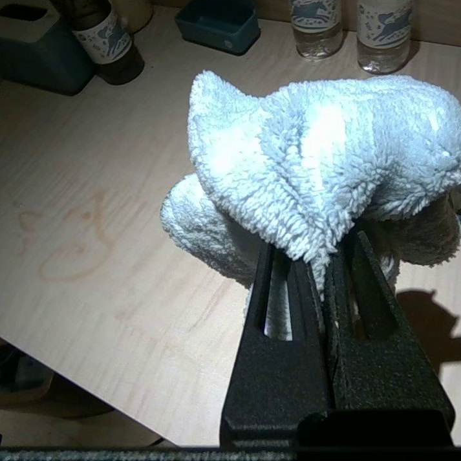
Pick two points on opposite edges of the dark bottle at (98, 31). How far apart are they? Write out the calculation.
Real size ≈ 5.8 cm
Endpoints: (81, 43), (118, 19)
Size in the image = √((118 − 81)² + (43 − 19)²) = 44 px
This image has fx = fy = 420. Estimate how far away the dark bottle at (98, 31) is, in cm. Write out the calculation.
Depth = focal length × real size ÷ size in the image = 420 × 5.8 ÷ 44 = 55.4 cm
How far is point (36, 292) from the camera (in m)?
0.456
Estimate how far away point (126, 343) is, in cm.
40.7
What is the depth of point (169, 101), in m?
0.564
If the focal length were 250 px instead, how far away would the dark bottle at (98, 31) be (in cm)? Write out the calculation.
Depth = focal length × real size ÷ size in the image = 250 × 5.8 ÷ 44 = 33.0 cm
